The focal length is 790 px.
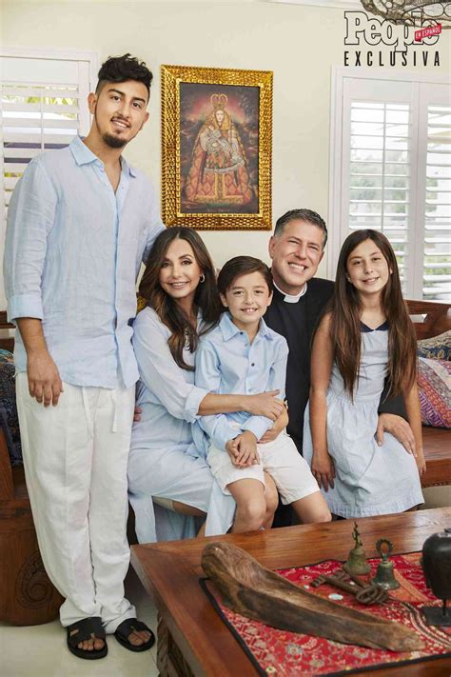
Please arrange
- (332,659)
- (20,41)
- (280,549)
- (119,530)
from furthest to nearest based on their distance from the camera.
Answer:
(20,41), (119,530), (280,549), (332,659)

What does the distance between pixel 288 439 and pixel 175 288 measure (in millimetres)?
612

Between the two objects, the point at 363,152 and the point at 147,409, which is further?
the point at 363,152

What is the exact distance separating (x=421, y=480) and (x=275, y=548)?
42.3 inches

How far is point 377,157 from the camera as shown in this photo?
4.52m

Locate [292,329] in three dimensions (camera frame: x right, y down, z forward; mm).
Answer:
(237, -30, 2789)

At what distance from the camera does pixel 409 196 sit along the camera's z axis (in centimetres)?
461

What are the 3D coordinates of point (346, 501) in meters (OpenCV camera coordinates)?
(0.41, 0.55, 2.65)

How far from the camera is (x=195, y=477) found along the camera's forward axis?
2348 millimetres

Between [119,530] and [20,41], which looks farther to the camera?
[20,41]

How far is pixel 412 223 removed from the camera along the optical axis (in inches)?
183

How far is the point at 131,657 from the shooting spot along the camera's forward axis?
224cm

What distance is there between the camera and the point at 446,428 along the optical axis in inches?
129

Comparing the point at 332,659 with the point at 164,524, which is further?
the point at 164,524

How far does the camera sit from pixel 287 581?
5.45 ft

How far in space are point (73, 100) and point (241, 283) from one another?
1976 millimetres

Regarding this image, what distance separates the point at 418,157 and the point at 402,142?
129 millimetres

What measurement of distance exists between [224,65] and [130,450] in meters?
2.52

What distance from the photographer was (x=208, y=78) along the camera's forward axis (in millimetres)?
4141

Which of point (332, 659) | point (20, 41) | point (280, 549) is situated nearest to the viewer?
point (332, 659)

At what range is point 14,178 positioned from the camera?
3896 millimetres

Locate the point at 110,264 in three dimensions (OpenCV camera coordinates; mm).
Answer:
(-323, -209, 2227)

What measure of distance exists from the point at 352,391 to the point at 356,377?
5cm
